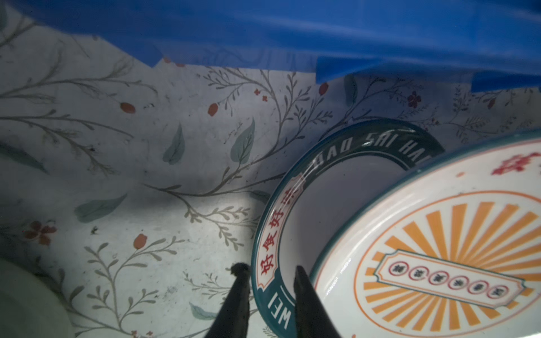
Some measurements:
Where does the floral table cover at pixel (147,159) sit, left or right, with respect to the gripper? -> left
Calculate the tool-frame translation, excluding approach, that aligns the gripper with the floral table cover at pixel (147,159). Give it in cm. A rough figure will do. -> left by 8 centimetres, then up by 4 centimetres
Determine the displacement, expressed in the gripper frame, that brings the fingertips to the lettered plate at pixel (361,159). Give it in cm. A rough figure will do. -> right by 8 centimetres, then up by 2 centimetres, then forward by 8 centimetres
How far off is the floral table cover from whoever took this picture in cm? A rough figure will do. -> 12 centimetres
